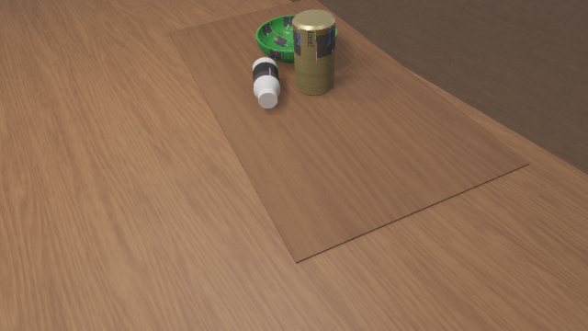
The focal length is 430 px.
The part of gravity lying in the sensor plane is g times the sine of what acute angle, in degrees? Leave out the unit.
47

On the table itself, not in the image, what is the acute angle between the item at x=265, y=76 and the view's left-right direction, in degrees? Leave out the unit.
84

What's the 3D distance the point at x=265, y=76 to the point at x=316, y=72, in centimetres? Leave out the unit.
8.2

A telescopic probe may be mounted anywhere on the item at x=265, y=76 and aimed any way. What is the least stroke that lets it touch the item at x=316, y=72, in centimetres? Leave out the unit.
2.7

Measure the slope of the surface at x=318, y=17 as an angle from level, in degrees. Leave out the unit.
0

